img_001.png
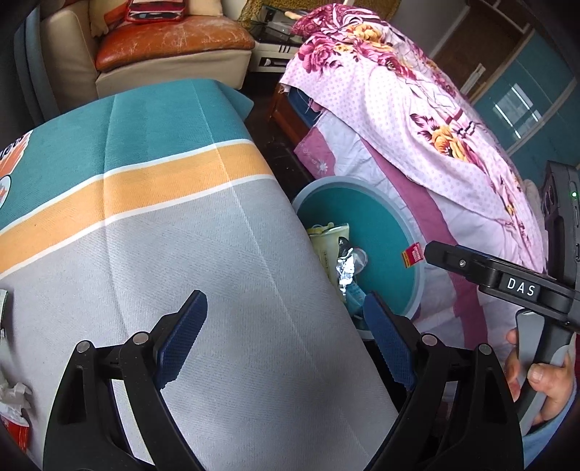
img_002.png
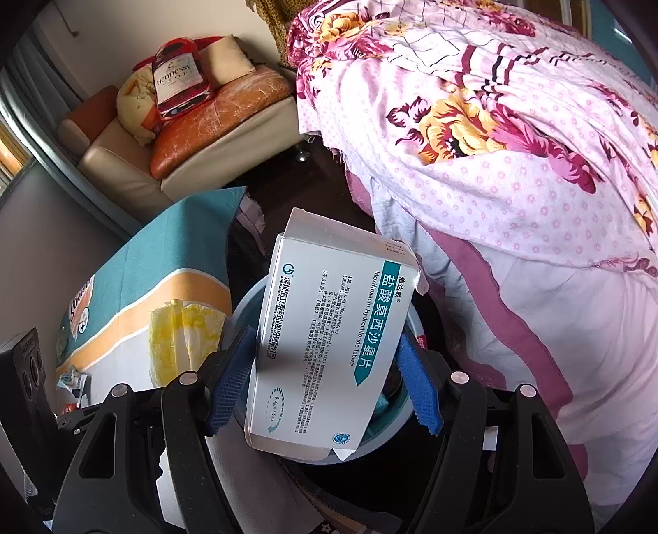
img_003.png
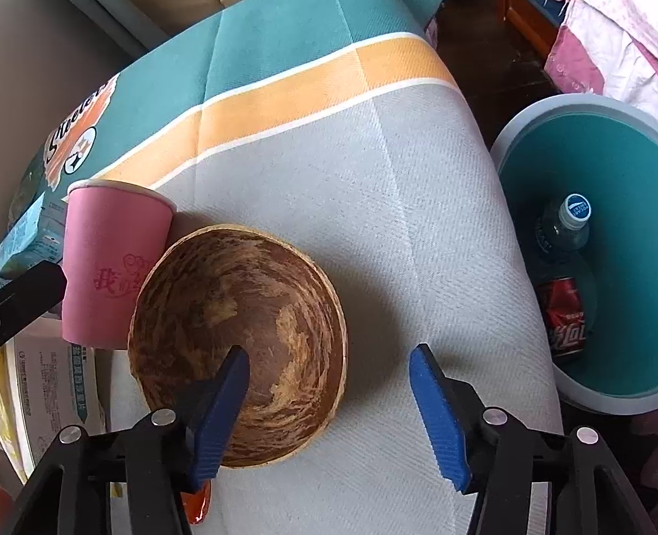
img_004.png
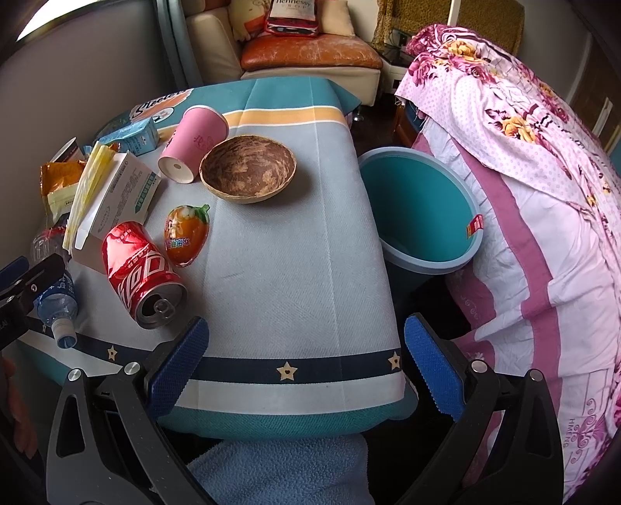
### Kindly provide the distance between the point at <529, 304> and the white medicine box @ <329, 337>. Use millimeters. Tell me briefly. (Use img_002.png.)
About 178 mm, straight-line.

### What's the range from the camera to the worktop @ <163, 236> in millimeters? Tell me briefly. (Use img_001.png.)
Depth: 152 mm.

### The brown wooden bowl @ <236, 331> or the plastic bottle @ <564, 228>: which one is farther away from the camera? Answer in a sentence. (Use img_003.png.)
The plastic bottle is the more distant one.

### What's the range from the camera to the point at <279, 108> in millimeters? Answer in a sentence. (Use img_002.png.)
The camera is 801 mm from the point at <279, 108>.

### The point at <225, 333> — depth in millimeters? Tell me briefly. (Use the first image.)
Approximately 139 mm.

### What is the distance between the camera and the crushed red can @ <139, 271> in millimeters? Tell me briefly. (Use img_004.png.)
About 155 mm from the camera.

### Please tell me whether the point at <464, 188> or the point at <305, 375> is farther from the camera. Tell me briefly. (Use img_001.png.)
The point at <464, 188>, I'd say.

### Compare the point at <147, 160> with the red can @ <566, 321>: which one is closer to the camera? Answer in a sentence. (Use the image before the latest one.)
The nearer one is the point at <147, 160>.

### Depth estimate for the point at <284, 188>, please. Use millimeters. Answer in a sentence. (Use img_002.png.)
The camera is 1081 mm from the point at <284, 188>.

